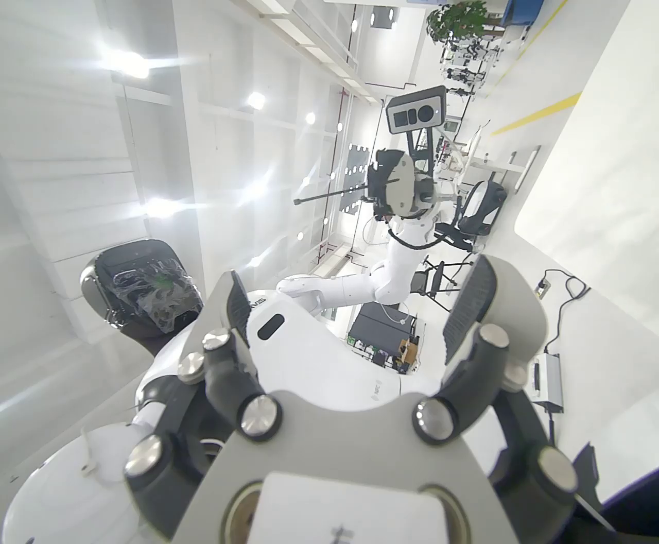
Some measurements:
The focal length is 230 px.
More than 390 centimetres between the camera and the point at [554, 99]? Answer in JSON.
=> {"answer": false}
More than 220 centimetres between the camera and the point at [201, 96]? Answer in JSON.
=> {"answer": true}
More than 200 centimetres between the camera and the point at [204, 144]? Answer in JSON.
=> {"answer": true}
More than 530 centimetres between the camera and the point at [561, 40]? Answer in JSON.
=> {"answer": false}
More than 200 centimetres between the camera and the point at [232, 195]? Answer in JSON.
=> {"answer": true}
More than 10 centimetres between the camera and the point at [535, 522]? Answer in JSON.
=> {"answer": false}
